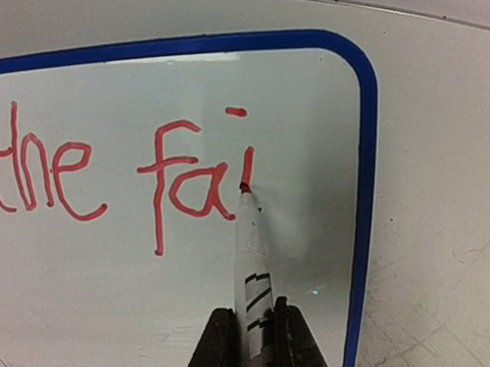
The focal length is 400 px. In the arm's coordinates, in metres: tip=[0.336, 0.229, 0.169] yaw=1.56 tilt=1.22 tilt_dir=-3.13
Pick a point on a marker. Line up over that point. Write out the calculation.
Marker: pixel (255, 299)
Going straight down, the gripper lands at: (261, 326)
Error right in the picture ≈ -0.001 m
Error up in the picture ≈ 0.005 m
Picture right, in the arm's axes = (cos(yaw), sin(yaw)) = (cos(1.56), sin(1.56)) = (0.011, 1.000)
Picture up, in the arm's axes = (-sin(yaw), cos(yaw)) = (-1.000, 0.011)
Move = error right · picture right + error up · picture up = -0.001 · (0.011, 1.000) + 0.005 · (-1.000, 0.011) = (-0.005, -0.001) m
Target = tip + move = (0.336, 0.229) + (-0.005, -0.001) = (0.331, 0.228) m
Distance to move = √((-0.005)² + (-0.001)²) = 0.005 m
Lined up already (within 0.02 m)? 0.005 < 0.02, so yes
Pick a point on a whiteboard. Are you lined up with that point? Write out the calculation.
Whiteboard: pixel (63, 185)
Going straight down, the gripper lands at: (261, 326)
Error right in the picture ≈ -0.077 m
Error up in the picture ≈ 0.056 m
Picture right, in the arm's axes = (cos(yaw), sin(yaw)) = (cos(1.56), sin(1.56)) = (0.011, 1.000)
Picture up, in the arm's axes = (-sin(yaw), cos(yaw)) = (-1.000, 0.011)
Move = error right · picture right + error up · picture up = -0.077 · (0.011, 1.000) + 0.056 · (-1.000, 0.011) = (-0.057, -0.076) m
Target = tip + move = (0.336, 0.229) + (-0.057, -0.076) = (0.279, 0.153) m
Distance to move = √((-0.057)² + (-0.076)²) = 0.095 m
Lined up (within 0.02 m)? 0.095 ≥ 0.02, so no
